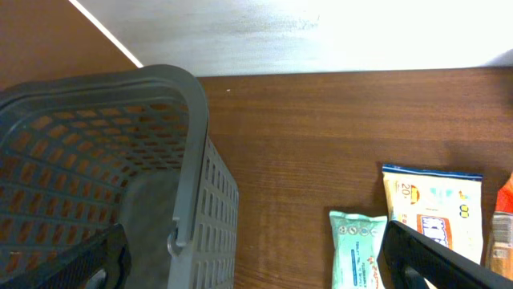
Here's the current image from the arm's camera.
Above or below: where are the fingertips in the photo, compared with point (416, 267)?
above
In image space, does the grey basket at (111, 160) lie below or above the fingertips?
above
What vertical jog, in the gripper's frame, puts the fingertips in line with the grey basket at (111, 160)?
down by 15.2 cm
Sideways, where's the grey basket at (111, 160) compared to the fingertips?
left by 25.7 cm
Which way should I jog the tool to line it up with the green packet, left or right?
right
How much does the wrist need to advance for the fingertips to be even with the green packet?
22.9 cm
